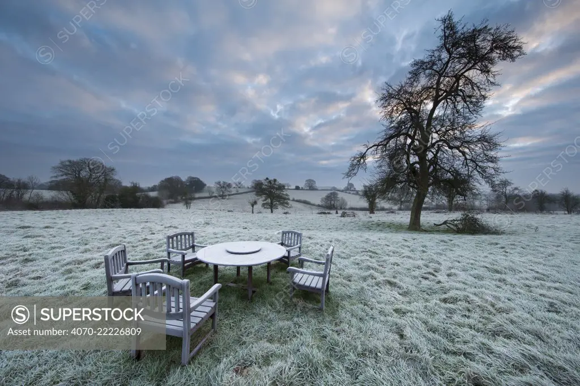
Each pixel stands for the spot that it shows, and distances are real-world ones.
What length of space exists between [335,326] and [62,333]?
4.11m

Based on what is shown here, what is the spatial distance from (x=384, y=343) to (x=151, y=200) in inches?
1206

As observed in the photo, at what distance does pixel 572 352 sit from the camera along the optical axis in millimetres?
2674

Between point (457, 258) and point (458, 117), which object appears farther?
point (458, 117)

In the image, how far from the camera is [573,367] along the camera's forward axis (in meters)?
2.44

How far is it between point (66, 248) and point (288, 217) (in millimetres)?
15848

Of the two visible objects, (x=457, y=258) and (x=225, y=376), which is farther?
(x=457, y=258)

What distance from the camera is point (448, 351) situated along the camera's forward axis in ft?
9.13

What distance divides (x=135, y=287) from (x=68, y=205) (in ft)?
90.9

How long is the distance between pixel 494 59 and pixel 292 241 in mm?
14915

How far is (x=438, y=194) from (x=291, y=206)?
21710mm

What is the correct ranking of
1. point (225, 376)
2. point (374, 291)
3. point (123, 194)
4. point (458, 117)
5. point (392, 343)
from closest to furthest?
1. point (225, 376)
2. point (392, 343)
3. point (374, 291)
4. point (458, 117)
5. point (123, 194)

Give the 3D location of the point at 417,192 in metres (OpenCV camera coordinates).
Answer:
(8.10, -0.05, 13.08)

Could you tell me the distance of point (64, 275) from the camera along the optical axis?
4898 mm

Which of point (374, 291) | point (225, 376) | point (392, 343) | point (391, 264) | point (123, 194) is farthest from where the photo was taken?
point (123, 194)

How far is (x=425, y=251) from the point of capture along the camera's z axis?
7.57 meters

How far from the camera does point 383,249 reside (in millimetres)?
7625

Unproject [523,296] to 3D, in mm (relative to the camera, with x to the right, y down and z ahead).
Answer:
(4783, 2128, 4203)

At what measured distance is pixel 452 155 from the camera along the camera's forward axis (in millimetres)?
12102

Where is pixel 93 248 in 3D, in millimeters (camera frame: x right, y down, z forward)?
(-6878, 1935, 7195)

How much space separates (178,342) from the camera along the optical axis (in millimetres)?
2887

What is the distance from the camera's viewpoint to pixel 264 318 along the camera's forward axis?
3.50m

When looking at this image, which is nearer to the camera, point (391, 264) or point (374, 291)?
point (374, 291)
